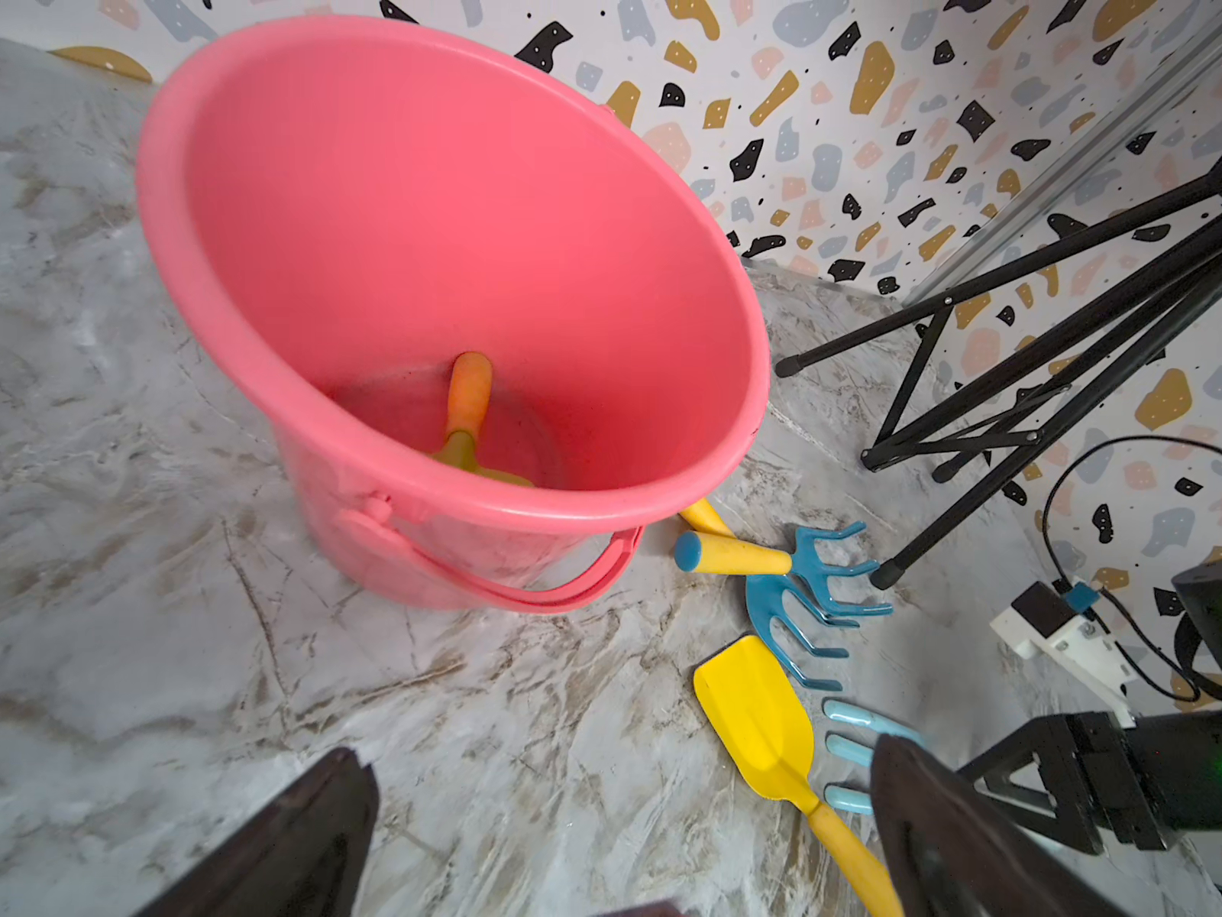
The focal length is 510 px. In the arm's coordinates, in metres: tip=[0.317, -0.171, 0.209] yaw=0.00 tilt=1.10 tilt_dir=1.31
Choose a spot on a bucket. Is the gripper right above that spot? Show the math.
Bucket: at (396, 205)
Where the gripper would land: (435, 807)
Gap right in the picture ≈ -0.081 m
Gap up in the picture ≈ 0.224 m
Picture right, in the arm's axes = (cos(yaw), sin(yaw)) = (cos(0.00), sin(0.00)) = (1.000, 0.000)
Picture up, in the arm's axes = (-sin(yaw), cos(yaw)) = (0.000, 1.000)
Move = gap right * picture right + gap up * picture up = -0.081 * (1.000, 0.000) + 0.224 * (0.000, 1.000) = (-0.081, 0.224) m
New position = tip + move = (0.317, -0.171) + (-0.081, 0.224) = (0.236, 0.053) m
Length of the move = sqrt((-0.081)^2 + 0.224^2) = 0.238 m
Lined up (within 0.02 m)? 0.238 >= 0.02, so no
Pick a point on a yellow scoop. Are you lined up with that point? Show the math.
Yellow scoop: at (747, 695)
Where the gripper would land: (435, 807)
Gap right in the picture ≈ 0.191 m
Gap up in the picture ≈ 0.062 m
Picture right, in the arm's axes = (cos(yaw), sin(yaw)) = (cos(0.00), sin(0.00)) = (1.000, 0.000)
Picture up, in the arm's axes = (-sin(yaw), cos(yaw)) = (0.000, 1.000)
Move = gap right * picture right + gap up * picture up = 0.191 * (1.000, 0.000) + 0.062 * (0.000, 1.000) = (0.191, 0.062) m
New position = tip + move = (0.317, -0.171) + (0.191, 0.062) = (0.508, -0.109) m
Length of the move = sqrt(0.191^2 + 0.062^2) = 0.201 m
Lined up (within 0.02 m)? 0.201 >= 0.02, so no
